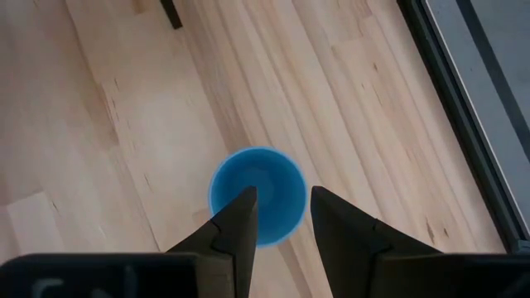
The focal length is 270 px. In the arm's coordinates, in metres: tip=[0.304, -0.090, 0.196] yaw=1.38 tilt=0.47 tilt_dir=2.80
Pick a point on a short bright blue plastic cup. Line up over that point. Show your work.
Short bright blue plastic cup: at (243, 173)
Where the gripper would land: (258, 184)
Gap right in the picture ≈ -0.017 m
Gap up in the picture ≈ 0.013 m
Picture right, in the arm's axes = (cos(yaw), sin(yaw)) = (cos(1.38), sin(1.38)) = (0.190, 0.982)
Picture up, in the arm's axes = (-sin(yaw), cos(yaw)) = (-0.982, 0.190)
Move = gap right × picture right + gap up × picture up = -0.017 × (0.190, 0.982) + 0.013 × (-0.982, 0.190) = (-0.016, -0.014) m
New position = tip + move = (0.304, -0.090) + (-0.016, -0.014) = (0.288, -0.104) m
Length of the move = √((-0.016)² + (-0.014)²) = 0.021 m
Lined up before moving (within 0.02 m)? 0.021 ≥ 0.02, so no
